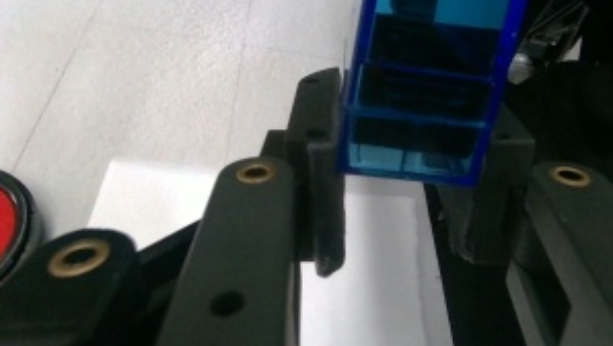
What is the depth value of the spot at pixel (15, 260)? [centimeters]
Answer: 18.3 cm
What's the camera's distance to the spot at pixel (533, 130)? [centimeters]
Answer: 31.2 cm
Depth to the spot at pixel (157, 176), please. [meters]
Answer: 0.226 m
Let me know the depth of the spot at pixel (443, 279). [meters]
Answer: 0.231 m
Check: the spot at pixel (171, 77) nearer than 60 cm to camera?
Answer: Yes
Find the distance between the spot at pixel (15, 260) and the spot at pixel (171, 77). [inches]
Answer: 5.0 in
